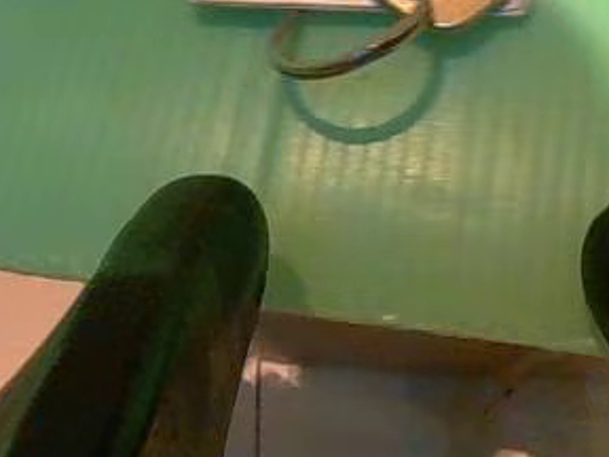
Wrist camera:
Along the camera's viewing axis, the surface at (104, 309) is 2.9 in out.
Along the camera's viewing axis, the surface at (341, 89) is 4.9 in out.
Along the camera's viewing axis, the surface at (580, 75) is 4.6 in out.
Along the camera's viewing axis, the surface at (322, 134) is 4.8 in out.
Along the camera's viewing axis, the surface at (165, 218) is 3.5 in out.
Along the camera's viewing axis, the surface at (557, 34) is 4.7 in out.
